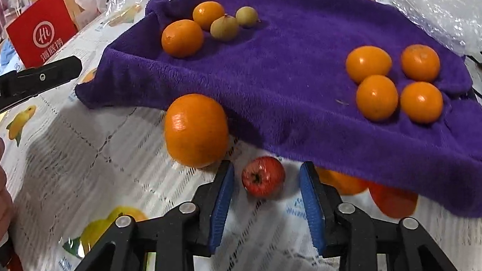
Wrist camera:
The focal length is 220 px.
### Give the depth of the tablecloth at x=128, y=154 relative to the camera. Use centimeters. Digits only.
13.1

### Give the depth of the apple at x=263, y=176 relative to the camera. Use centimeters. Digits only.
10.8

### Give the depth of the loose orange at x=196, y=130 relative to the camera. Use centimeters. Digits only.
10.4

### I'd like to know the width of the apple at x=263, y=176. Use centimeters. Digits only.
2.4

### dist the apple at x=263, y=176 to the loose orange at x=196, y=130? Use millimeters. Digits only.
41

